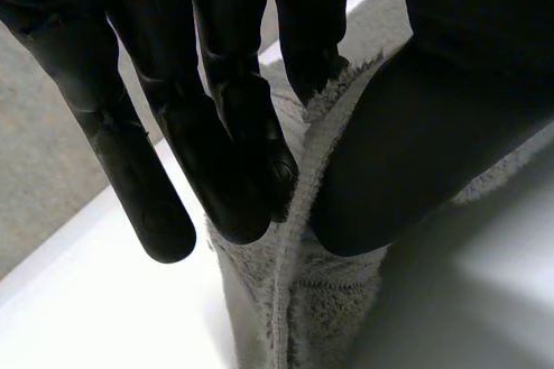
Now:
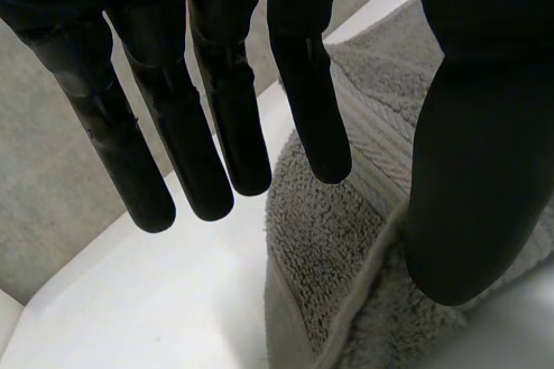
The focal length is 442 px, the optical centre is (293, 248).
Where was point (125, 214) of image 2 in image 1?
[64, 227]
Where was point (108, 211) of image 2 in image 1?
[45, 224]
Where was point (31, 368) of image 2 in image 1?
out of view
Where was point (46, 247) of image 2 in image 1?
out of view
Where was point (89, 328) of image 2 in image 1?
[19, 351]
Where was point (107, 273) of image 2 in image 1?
[41, 291]
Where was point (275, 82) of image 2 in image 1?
hidden
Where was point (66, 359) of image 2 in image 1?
out of view
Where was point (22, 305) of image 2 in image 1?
out of view
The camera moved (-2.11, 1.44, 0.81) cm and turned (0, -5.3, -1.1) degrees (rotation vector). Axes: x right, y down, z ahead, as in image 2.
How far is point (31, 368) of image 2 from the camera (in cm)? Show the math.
In image 1: out of view, so can't triangulate
Depth by eye ≈ 41.4 cm
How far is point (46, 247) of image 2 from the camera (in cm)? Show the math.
In image 1: out of view, so can't triangulate
Depth by eye ≈ 64.3 cm
